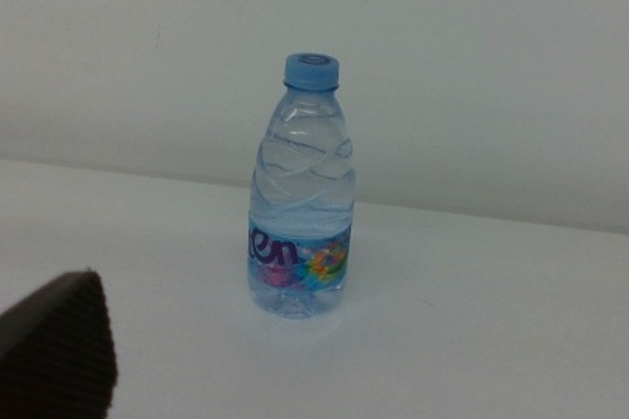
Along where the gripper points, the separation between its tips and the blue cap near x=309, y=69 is 28.4 centimetres.
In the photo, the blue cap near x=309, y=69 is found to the left of the gripper.
